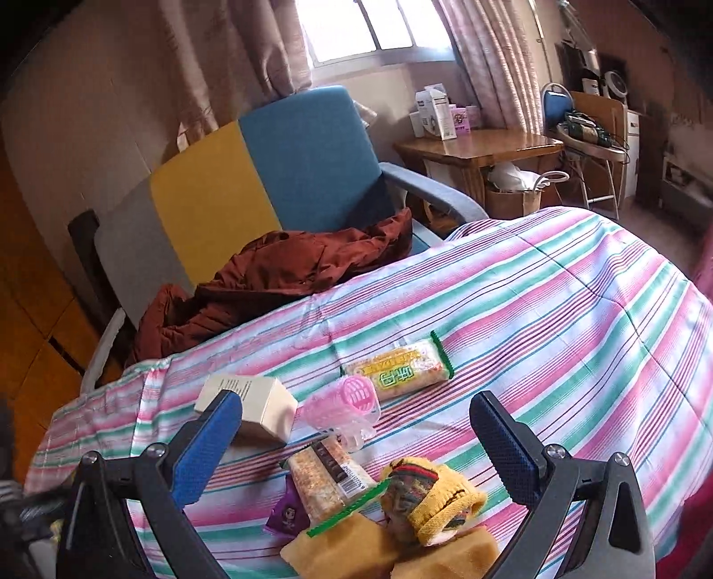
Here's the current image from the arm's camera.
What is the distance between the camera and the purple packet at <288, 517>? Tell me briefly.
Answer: That's 16.9 centimetres.
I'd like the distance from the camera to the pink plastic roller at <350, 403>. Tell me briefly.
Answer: The depth is 20.2 centimetres.
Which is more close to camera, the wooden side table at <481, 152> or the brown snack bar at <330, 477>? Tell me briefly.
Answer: The brown snack bar is nearer the lens.
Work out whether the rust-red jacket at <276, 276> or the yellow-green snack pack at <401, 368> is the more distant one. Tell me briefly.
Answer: The farther one is the rust-red jacket.
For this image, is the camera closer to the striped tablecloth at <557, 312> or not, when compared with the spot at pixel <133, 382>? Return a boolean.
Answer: True
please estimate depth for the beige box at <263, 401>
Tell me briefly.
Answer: I'd estimate 23.5 centimetres.
